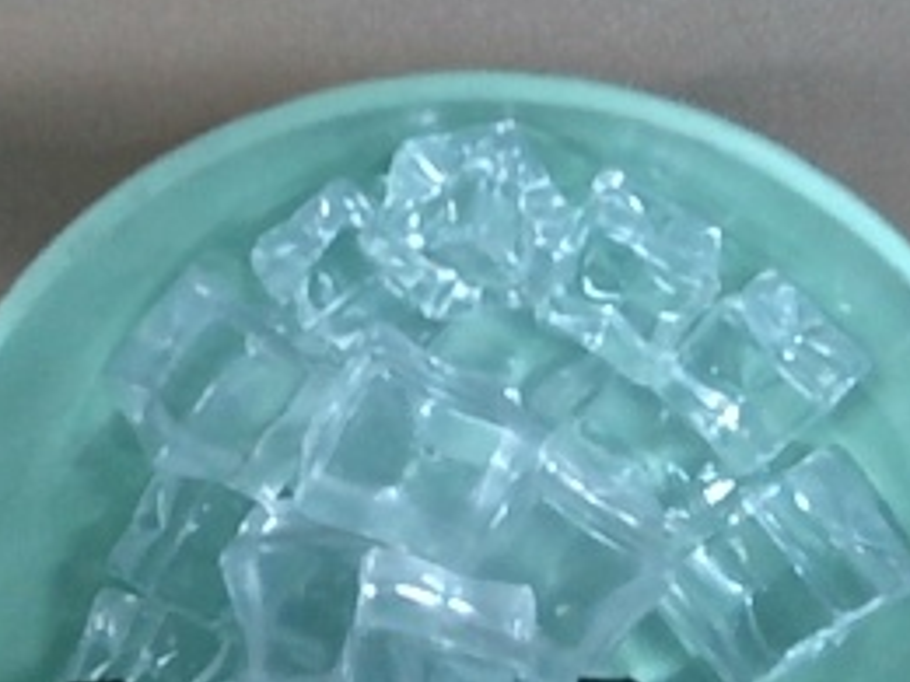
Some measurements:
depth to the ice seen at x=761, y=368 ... 0.172m
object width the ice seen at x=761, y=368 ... 0.022m
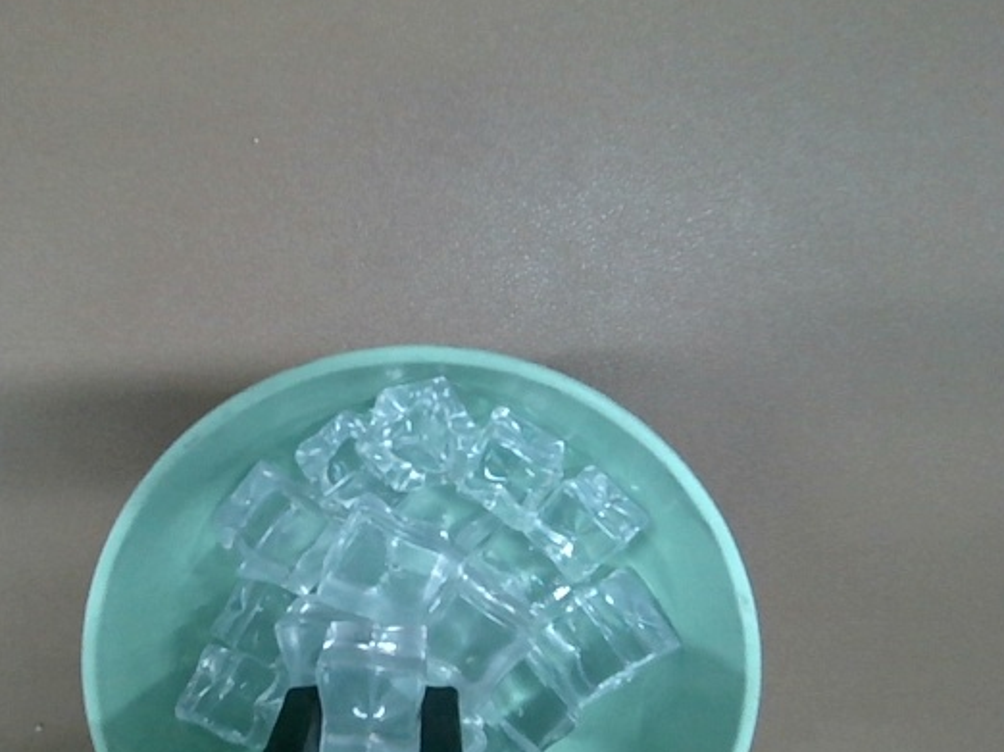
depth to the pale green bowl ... 0.161m
